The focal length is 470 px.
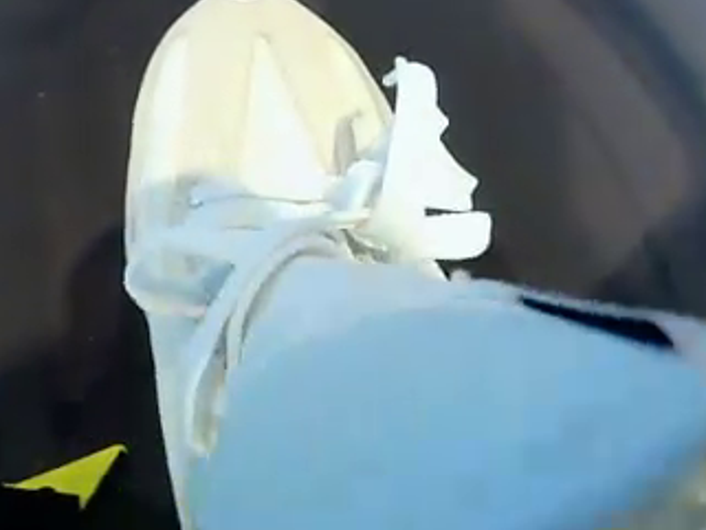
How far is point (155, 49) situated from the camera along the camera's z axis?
0.175 m

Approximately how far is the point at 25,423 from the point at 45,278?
62 millimetres

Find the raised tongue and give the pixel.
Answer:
(462, 440)

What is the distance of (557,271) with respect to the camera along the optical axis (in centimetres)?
22.5

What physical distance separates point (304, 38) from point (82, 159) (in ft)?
0.363

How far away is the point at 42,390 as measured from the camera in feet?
0.493

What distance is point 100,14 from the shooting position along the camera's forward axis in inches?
6.64

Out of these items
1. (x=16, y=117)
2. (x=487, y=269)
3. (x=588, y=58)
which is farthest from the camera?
(x=588, y=58)

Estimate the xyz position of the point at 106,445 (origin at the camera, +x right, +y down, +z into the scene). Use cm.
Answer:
(-9.5, 7.3, 15.6)

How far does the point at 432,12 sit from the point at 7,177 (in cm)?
22.1

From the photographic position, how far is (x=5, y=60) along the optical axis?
154 mm

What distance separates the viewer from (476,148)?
0.709 feet

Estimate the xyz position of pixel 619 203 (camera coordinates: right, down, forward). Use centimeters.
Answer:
(16.4, -3.6, 24.7)

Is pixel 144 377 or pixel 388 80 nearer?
pixel 144 377

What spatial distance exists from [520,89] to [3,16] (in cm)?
26.8

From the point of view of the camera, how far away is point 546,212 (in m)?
0.226

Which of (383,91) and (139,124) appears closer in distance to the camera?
(139,124)

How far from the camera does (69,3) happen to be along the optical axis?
16.4 centimetres
